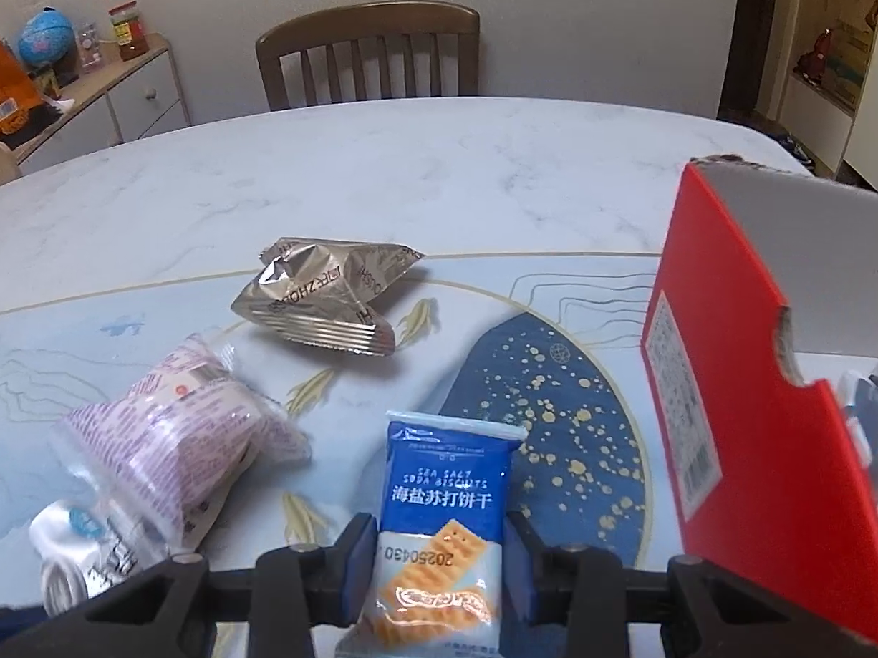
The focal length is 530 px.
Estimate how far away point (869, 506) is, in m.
0.088
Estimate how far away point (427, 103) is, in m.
0.499
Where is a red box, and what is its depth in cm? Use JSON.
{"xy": [761, 456], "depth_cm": 14.0}
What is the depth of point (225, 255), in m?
0.338
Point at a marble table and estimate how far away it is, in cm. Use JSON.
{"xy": [382, 170], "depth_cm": 40.3}
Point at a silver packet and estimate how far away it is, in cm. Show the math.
Pixel: (324, 298)
Endpoints: (316, 346), (333, 241)
Size in pixels = √((333 − 316)² + (346 − 241)²) = 106 px
True size ≈ 5.3 cm
Depth = focal length × true size ÷ size in pixels = 530 × 5.3 ÷ 106 = 26.5 cm
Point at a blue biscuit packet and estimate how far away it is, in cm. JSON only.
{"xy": [439, 520], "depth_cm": 14.5}
